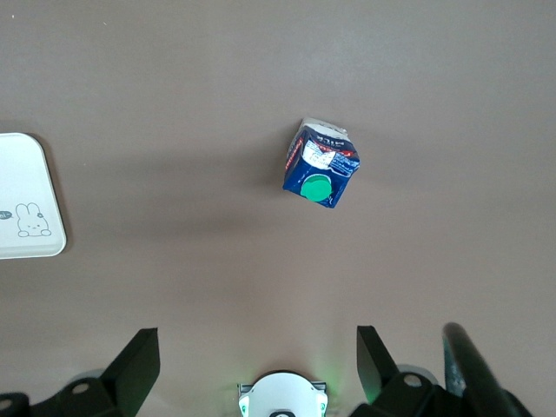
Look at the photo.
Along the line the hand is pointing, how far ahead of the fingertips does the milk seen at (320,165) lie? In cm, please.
20.9 cm

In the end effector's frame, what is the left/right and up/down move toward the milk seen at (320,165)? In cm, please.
5.6 cm to the right and 8.4 cm up

